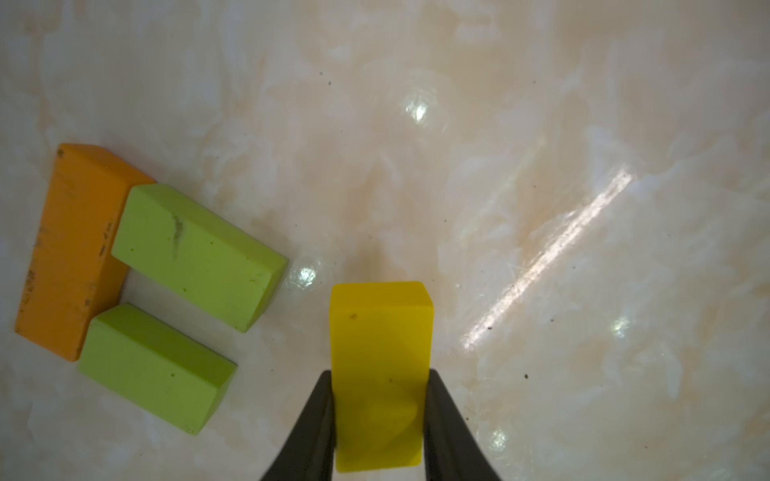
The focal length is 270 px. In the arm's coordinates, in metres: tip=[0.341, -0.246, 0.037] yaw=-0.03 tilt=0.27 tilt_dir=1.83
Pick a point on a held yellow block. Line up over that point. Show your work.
Held yellow block: pixel (380, 366)
Where the gripper would land: (381, 387)
Offset right in the image ≈ 0.000 m
Offset up in the image ≈ 0.017 m
Image right, in the arm's axes = (cos(yaw), sin(yaw)) = (cos(-0.03), sin(-0.03)) = (1.000, -0.030)
Image up, in the arm's axes = (-sin(yaw), cos(yaw)) = (0.030, 1.000)
Move = offset right · image right + offset up · image up = 0.000 · (1.000, -0.030) + 0.017 · (0.030, 1.000) = (0.001, 0.017) m
Target = tip + move = (0.341, -0.246) + (0.001, 0.017) = (0.342, -0.229) m
Length of the move = √(0.001² + 0.017²) = 0.017 m
Lined up before moving (within 0.02 m)? 0.017 < 0.02, so yes
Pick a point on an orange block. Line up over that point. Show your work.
Orange block: pixel (71, 250)
Where the gripper would land: (381, 387)
Offset right in the image ≈ -0.125 m
Offset up in the image ≈ 0.042 m
Image right, in the arm's axes = (cos(yaw), sin(yaw)) = (cos(-0.03), sin(-0.03)) = (1.000, -0.030)
Image up, in the arm's axes = (-sin(yaw), cos(yaw)) = (0.030, 1.000)
Move = offset right · image right + offset up · image up = -0.125 · (1.000, -0.030) + 0.042 · (0.030, 1.000) = (-0.124, 0.046) m
Target = tip + move = (0.341, -0.246) + (-0.124, 0.046) = (0.217, -0.200) m
Length of the move = √((-0.124)² + 0.046²) = 0.132 m
Lined up before moving (within 0.02 m)? 0.132 ≥ 0.02, so no
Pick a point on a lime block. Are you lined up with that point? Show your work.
Lime block: pixel (196, 253)
Where the gripper would land: (381, 387)
Offset right in the image ≈ -0.071 m
Offset up in the image ≈ 0.042 m
Image right, in the arm's axes = (cos(yaw), sin(yaw)) = (cos(-0.03), sin(-0.03)) = (1.000, -0.030)
Image up, in the arm's axes = (-sin(yaw), cos(yaw)) = (0.030, 1.000)
Move = offset right · image right + offset up · image up = -0.071 · (1.000, -0.030) + 0.042 · (0.030, 1.000) = (-0.070, 0.044) m
Target = tip + move = (0.341, -0.246) + (-0.070, 0.044) = (0.271, -0.202) m
Length of the move = √((-0.070)² + 0.044²) = 0.083 m
Lined up (within 0.02 m)? 0.083 ≥ 0.02, so no
